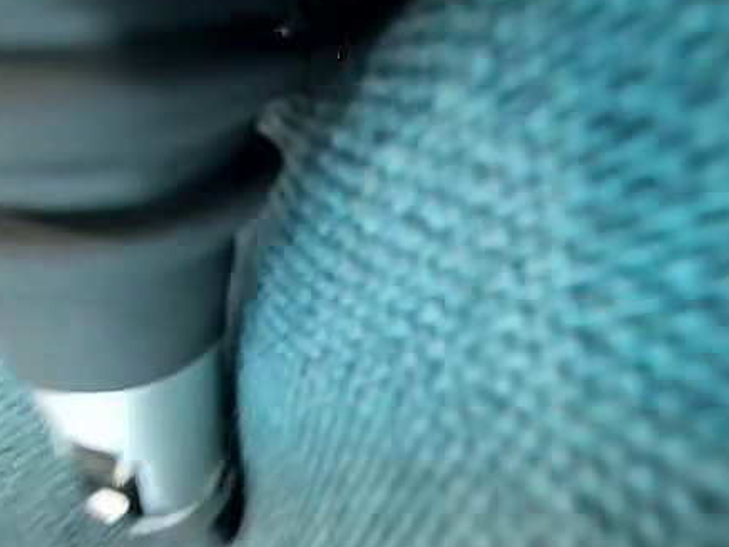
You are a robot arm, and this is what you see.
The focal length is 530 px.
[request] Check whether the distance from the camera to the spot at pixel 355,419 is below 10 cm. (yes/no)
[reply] Yes
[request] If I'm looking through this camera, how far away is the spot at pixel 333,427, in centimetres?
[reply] Around 7.1 cm
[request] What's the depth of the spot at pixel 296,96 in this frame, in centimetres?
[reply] Around 7.0 cm
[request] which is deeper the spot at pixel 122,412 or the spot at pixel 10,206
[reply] The spot at pixel 122,412
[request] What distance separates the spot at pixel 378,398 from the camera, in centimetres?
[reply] Around 6.7 cm
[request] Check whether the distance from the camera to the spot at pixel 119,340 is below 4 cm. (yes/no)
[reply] No
